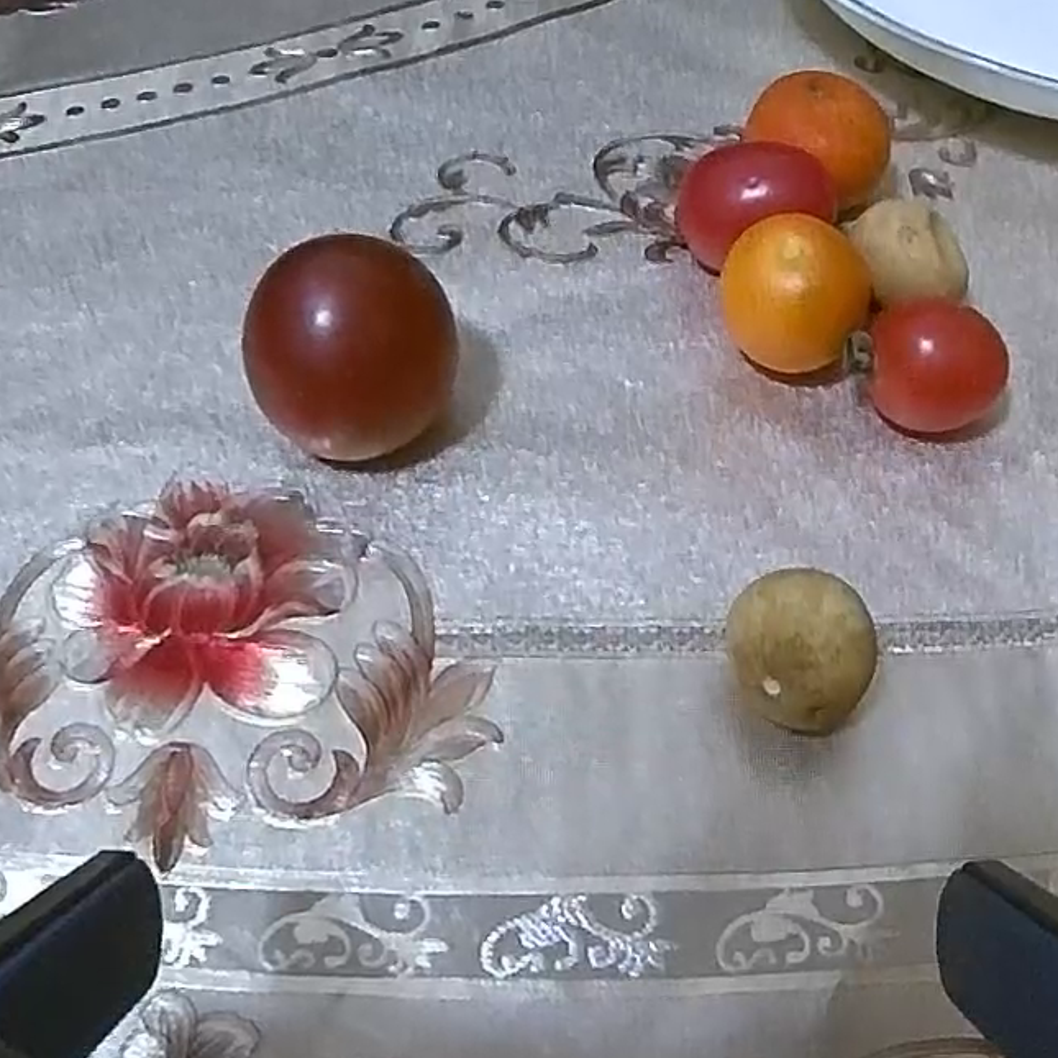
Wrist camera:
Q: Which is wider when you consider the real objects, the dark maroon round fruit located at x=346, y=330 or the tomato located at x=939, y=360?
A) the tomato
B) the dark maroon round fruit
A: B
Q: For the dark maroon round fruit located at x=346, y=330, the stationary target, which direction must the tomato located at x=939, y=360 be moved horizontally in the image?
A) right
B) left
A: B
